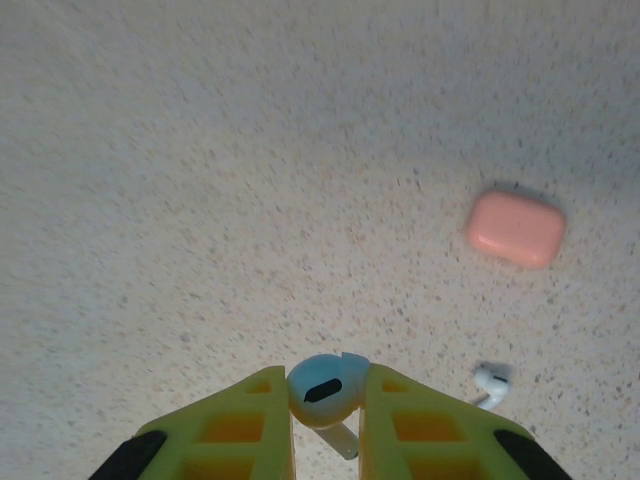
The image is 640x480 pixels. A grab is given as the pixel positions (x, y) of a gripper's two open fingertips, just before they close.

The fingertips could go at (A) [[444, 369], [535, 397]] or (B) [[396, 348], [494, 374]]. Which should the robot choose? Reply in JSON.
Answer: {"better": "A", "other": "finger_hits_object"}

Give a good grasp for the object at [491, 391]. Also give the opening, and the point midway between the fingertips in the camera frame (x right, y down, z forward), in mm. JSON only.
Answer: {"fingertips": [[453, 376], [525, 390]], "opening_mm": 45, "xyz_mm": [111, 93, 258]}

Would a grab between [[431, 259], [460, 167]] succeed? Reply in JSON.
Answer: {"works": false, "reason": "misses"}

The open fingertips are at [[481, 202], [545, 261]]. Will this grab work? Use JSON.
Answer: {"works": false, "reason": "too_narrow"}

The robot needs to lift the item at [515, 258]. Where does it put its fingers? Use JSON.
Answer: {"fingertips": [[496, 275], [524, 187]]}

